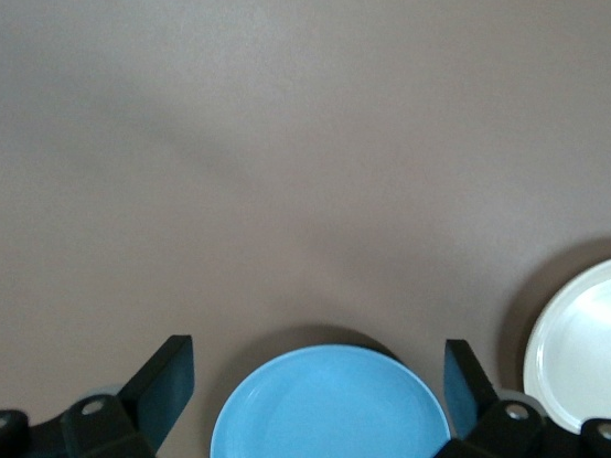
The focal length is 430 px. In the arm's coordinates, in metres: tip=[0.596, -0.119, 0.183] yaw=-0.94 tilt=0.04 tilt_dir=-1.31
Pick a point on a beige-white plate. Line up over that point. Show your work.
Beige-white plate: at (608, 338)
Going straight down, the gripper lands at: (324, 250)
Gap right in the image ≈ 0.238 m
Gap up in the image ≈ -0.082 m
Image right, in the arm's axes = (cos(yaw), sin(yaw)) = (cos(-0.94), sin(-0.94)) = (0.590, -0.808)
Image up, in the arm's axes = (-sin(yaw), cos(yaw)) = (0.808, 0.590)
Move = gap right * image right + gap up * image up = 0.238 * (0.590, -0.808) + (-0.082) * (0.808, 0.590) = (0.074, -0.241) m
New position = tip + move = (0.596, -0.119) + (0.074, -0.241) = (0.670, -0.360) m
Distance to move = sqrt(0.074^2 + (-0.241)^2) = 0.252 m
Lined up already (within 0.02 m)? 0.252 >= 0.02, so no
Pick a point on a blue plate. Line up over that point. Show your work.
Blue plate: at (333, 414)
Going straight down, the gripper lands at: (324, 250)
Gap right in the image ≈ 0.003 m
Gap up in the image ≈ -0.141 m
Image right, in the arm's axes = (cos(yaw), sin(yaw)) = (cos(-0.94), sin(-0.94)) = (0.590, -0.808)
Image up, in the arm's axes = (-sin(yaw), cos(yaw)) = (0.808, 0.590)
Move = gap right * image right + gap up * image up = 0.003 * (0.590, -0.808) + (-0.141) * (0.808, 0.590) = (-0.112, -0.086) m
New position = tip + move = (0.596, -0.119) + (-0.112, -0.086) = (0.484, -0.205) m
Distance to move = sqrt((-0.112)^2 + (-0.086)^2) = 0.141 m
Lined up already (within 0.02 m)? 0.141 >= 0.02, so no
